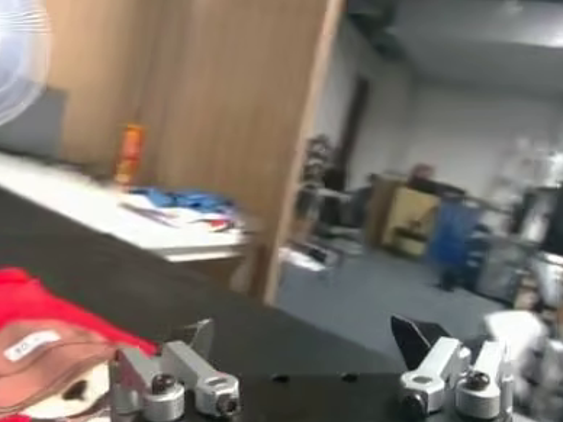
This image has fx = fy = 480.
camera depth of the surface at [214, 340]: 55 centimeters.
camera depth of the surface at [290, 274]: 441 centimeters.
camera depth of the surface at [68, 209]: 103 centimeters.
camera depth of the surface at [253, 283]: 139 centimeters.
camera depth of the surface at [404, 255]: 716 centimeters.
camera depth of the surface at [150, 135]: 174 centimeters.
